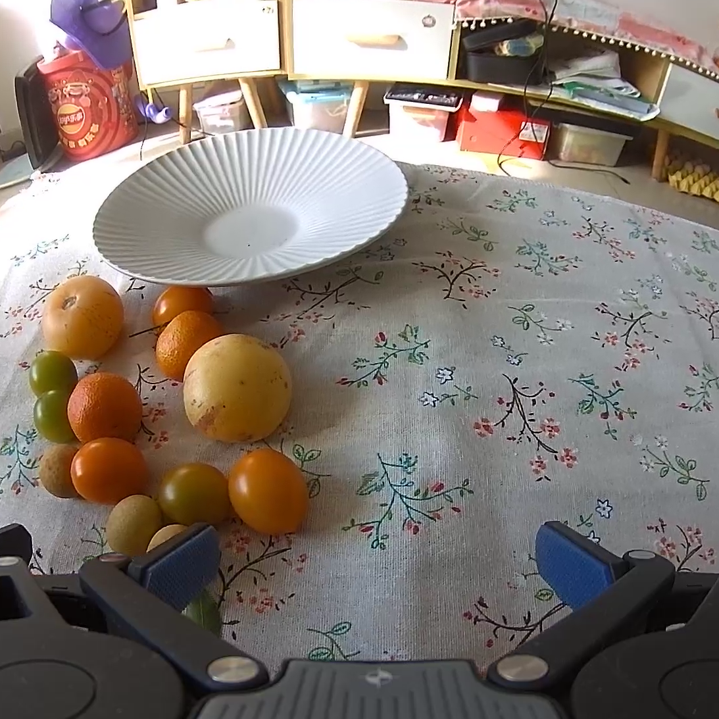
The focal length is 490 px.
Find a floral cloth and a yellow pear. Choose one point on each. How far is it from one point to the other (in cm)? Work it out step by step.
Floral cloth: pixel (612, 335), depth: about 27.5 cm
Yellow pear: pixel (238, 387), depth: about 20.0 cm
Offset across the image: about 20.6 cm
Depth offset = 27.5 - 20.0 = 7.5 cm
Distance = sqrt(offset across the image^2 + depth offset^2) = sqrt(20.6^2 + 7.5^2) = 21.9 cm
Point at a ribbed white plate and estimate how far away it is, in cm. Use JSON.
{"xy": [329, 164], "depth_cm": 33.2}
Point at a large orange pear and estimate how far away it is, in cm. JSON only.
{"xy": [82, 316], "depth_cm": 22.5}
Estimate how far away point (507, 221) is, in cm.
34.4
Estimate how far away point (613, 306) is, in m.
0.291
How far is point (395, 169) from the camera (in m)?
0.306
